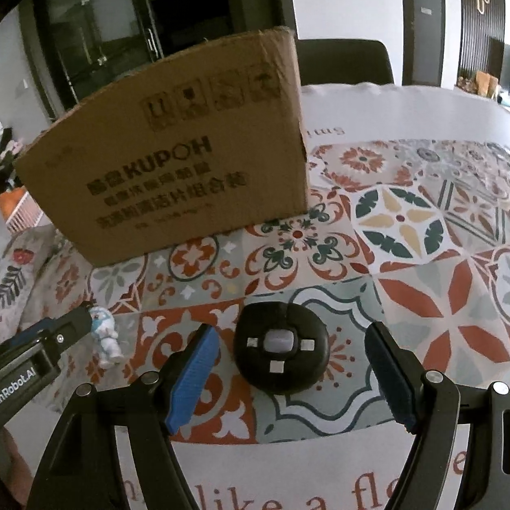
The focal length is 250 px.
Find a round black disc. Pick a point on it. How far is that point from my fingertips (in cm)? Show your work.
Where the fingertips would meet: pixel (292, 330), depth ≈ 12.9 cm
Round black disc: pixel (281, 349), depth ≈ 12.4 cm
Forward = object depth − fingertip depth = 12.4 − 12.9 = -0.5 cm
Right of the fingertips ≈ -0.6 cm
Down from the fingertips ≈ 0.9 cm
Straight-line distance = √(forward² + right² + down²) = √((-0.5)² + (-0.6)² + 0.9²) = 1.2 cm
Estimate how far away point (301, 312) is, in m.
0.14
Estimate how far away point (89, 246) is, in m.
0.18
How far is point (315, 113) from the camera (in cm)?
35.4
